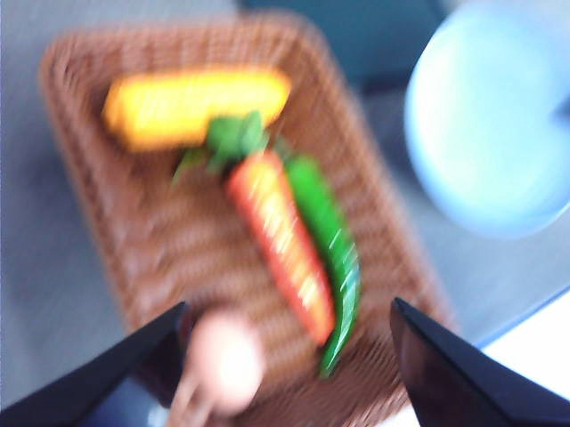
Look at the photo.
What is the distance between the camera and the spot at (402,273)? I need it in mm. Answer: approx. 294mm
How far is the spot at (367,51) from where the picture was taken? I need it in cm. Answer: approx. 42.0cm
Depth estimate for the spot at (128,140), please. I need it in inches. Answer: approx. 10.3in
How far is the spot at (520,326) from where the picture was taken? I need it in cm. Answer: approx. 39.8cm
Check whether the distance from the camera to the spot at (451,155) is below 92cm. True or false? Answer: true
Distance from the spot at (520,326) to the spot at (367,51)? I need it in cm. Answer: approx. 31.6cm
